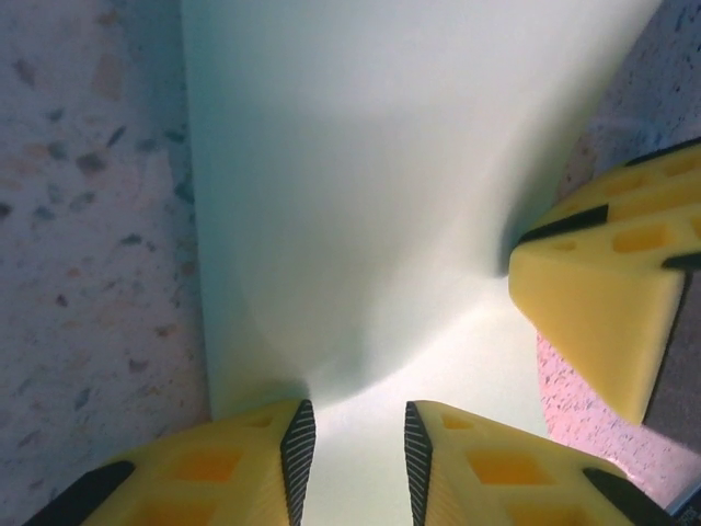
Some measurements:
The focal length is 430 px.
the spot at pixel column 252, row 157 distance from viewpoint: 6.7 cm
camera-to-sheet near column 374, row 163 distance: 7.9 cm
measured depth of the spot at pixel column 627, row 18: 10.2 cm
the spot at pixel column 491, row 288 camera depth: 11.1 cm
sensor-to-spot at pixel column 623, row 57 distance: 10.7 cm
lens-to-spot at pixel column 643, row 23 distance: 10.6 cm
